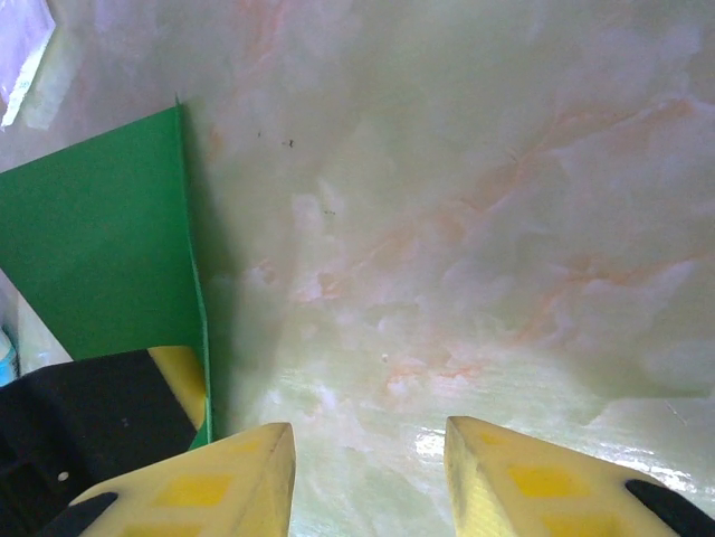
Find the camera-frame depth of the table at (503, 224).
4.4 inches
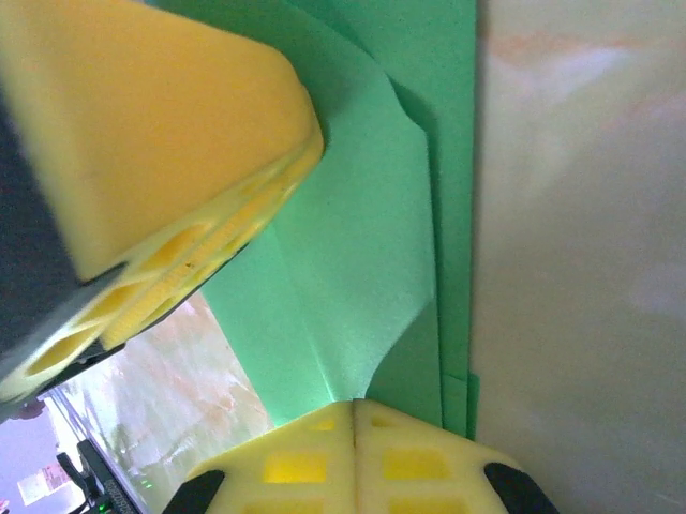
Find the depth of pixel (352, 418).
3.2 inches
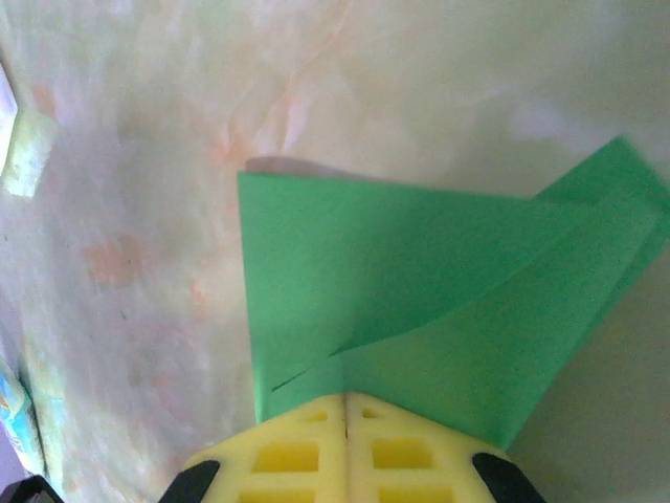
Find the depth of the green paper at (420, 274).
2.9 inches
